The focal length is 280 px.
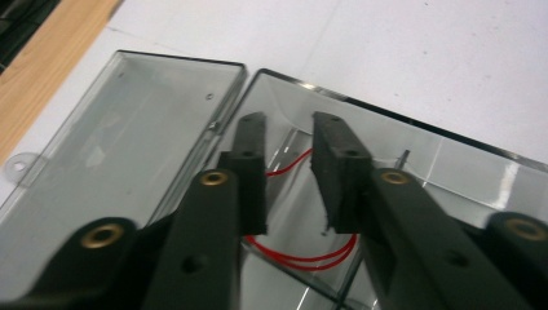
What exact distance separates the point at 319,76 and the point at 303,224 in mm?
78

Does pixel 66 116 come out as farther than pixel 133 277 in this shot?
Yes

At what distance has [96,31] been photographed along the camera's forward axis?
0.754 feet

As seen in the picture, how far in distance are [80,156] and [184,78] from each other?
7.8cm

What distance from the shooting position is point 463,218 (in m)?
0.115

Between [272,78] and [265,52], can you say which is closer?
[272,78]

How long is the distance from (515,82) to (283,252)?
13.2 cm

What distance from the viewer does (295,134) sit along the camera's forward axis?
142mm

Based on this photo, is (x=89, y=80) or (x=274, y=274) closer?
(x=274, y=274)

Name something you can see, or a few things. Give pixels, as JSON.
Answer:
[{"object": "looped red wire", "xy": [304, 260]}]

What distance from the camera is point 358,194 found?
0.078m

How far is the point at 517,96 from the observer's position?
0.416 feet

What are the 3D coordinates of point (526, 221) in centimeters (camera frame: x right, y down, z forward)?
(5.6, 1.5, 6.2)

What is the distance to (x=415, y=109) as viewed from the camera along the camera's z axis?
135mm

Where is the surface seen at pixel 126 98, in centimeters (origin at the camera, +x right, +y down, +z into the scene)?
(-9.3, -3.5, 17.5)

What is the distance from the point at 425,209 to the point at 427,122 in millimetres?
83

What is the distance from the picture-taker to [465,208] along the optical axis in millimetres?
116

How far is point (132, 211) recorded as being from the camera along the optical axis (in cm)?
14.8
